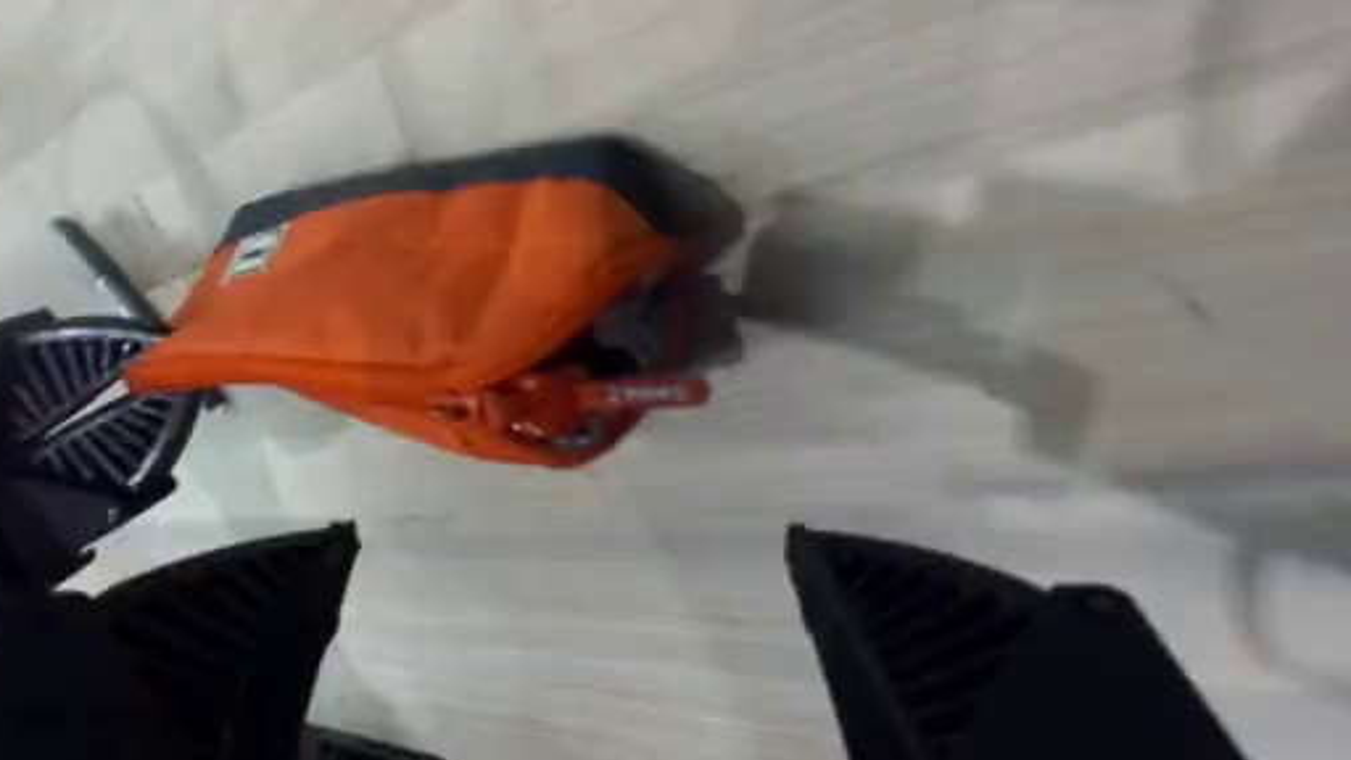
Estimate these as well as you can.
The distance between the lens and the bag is 0.273 m.
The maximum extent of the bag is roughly 0.198 m.
